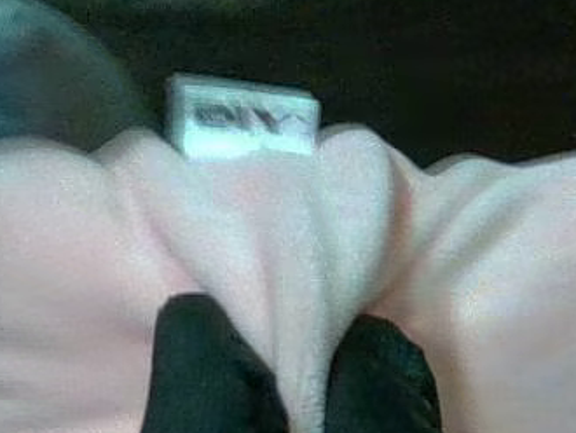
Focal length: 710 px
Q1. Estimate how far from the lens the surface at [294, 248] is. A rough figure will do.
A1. 0.09 meters

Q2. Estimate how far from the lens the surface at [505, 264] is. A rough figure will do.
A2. 0.11 meters

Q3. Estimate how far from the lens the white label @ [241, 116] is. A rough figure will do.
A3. 0.16 meters

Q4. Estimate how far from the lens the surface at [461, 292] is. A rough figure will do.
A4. 0.11 meters

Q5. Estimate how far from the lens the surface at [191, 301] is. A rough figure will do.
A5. 0.09 meters

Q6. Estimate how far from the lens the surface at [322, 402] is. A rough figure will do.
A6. 0.07 meters

